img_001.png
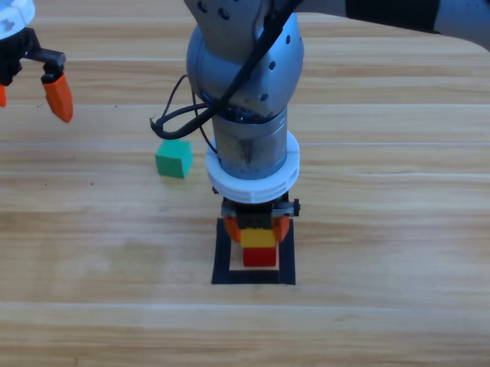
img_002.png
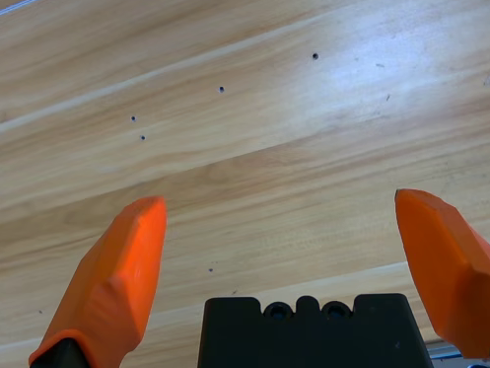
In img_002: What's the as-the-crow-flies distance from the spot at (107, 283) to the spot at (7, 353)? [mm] 450
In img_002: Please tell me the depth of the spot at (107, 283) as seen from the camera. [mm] 93
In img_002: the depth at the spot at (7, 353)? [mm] 439
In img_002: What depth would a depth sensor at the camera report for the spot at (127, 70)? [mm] 269
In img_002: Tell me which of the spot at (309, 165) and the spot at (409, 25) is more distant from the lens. spot at (309, 165)
